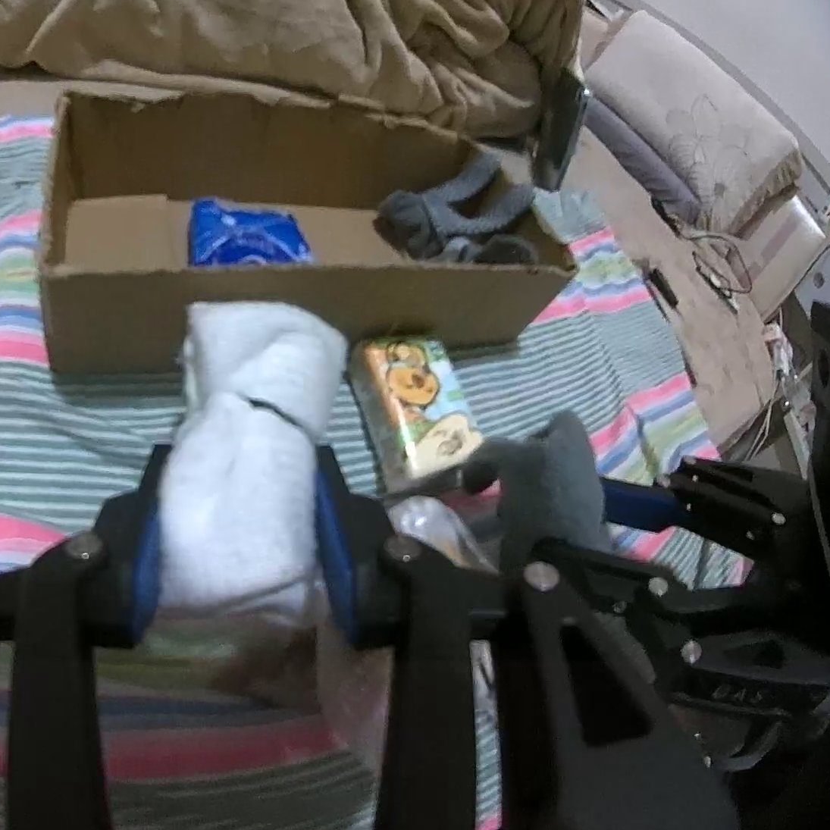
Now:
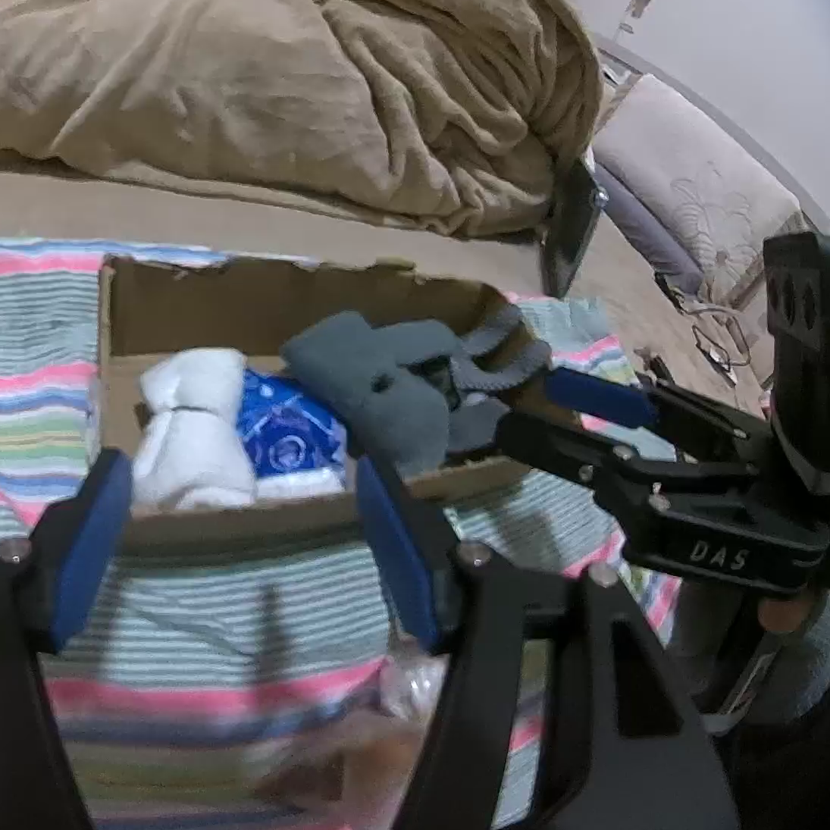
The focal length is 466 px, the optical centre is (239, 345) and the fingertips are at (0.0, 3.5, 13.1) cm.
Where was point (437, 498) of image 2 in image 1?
[420, 329]
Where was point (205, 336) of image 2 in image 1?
[165, 182]
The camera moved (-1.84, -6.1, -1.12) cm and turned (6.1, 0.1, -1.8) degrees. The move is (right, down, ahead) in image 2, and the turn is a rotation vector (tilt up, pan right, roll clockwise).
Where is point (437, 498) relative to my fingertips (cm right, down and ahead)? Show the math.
Same point in image 1: (420, 329)
Lens distortion: too large to triangulate
Estimated depth ≈ 21.5 cm
Right of the camera ≈ 10.2 cm
Down from the camera ≈ 7.9 cm
From the fingertips = (right, down, depth) - fingertips = (10.2, 7.9, 21.5) - (0.0, 3.5, 13.1) = (10.2, 4.4, 8.4) cm
Between the fingers? no
